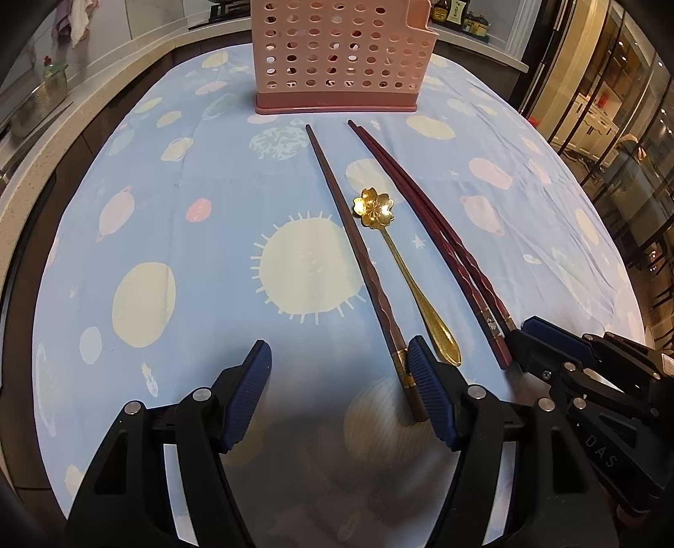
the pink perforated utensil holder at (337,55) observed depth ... 176 millimeters
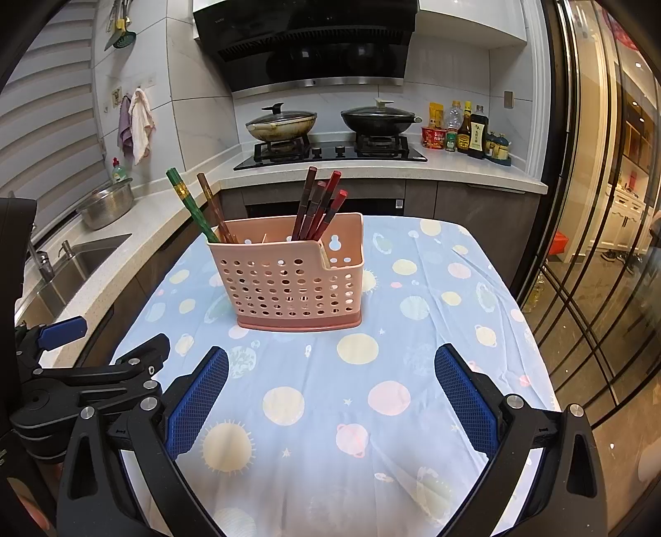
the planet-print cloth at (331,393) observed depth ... 278 millimeters
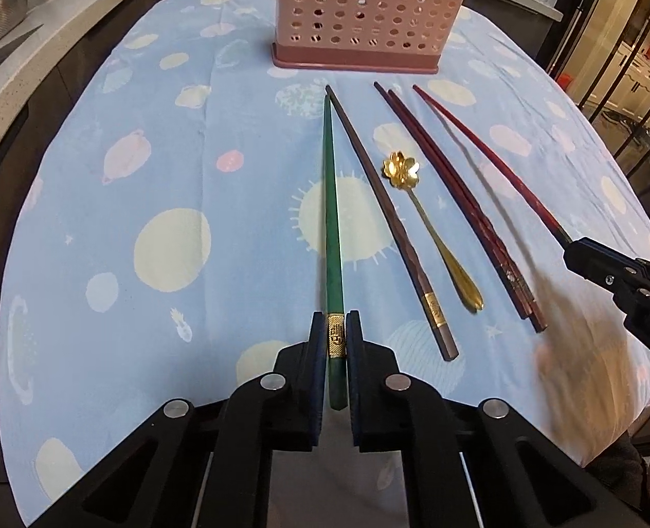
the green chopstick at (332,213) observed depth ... 185 millimeters
